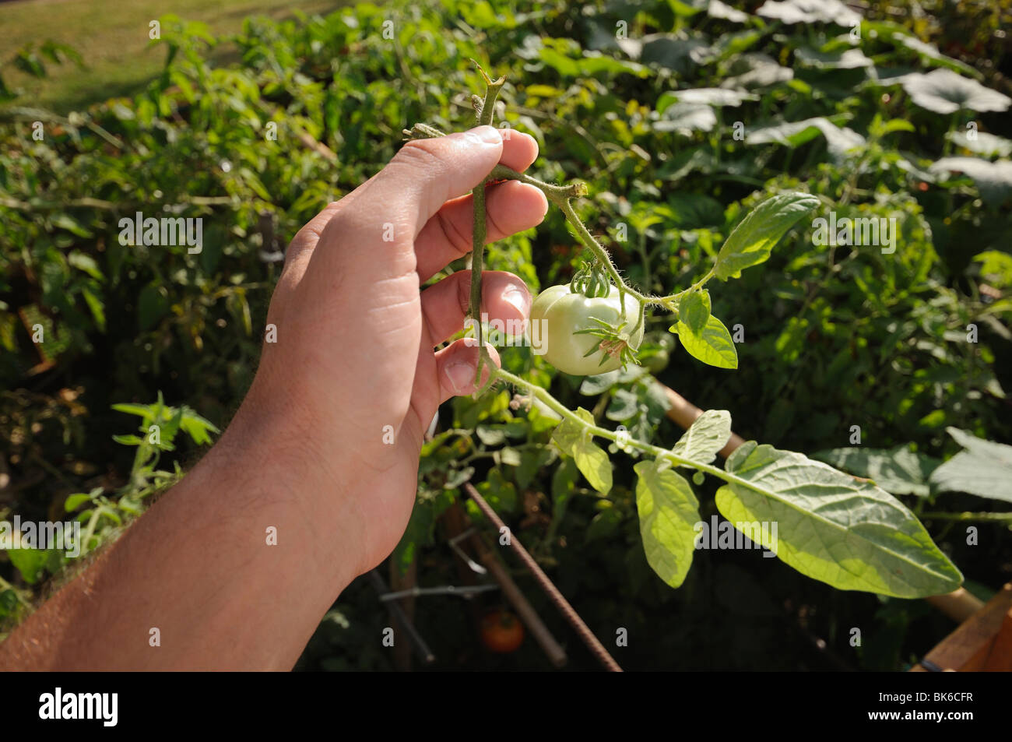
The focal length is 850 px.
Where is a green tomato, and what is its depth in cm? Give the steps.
Position in the image: (573, 319)
Opposite edges: (528, 329), (641, 327)
Span in pixels = sqrt((641 - 528)^2 + (329 - 327)^2) = 113 px
Actual span ≈ 4.0 cm
Depth = focal length * actual span / span in pixels = 850 * 4.0 / 113 = 30.1 cm
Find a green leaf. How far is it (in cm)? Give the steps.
Position in the image: (834, 525)
Opposite edges: (727, 469), (957, 586)
Span in pixels = sqrt((957 - 727)^2 + (586 - 469)^2) = 258 px
Actual span ≈ 8.3 cm
Depth = focal length * actual span / span in pixels = 850 * 8.3 / 258 = 27.3 cm
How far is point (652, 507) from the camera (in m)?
0.293
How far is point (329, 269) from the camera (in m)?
0.323
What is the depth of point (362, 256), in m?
0.322
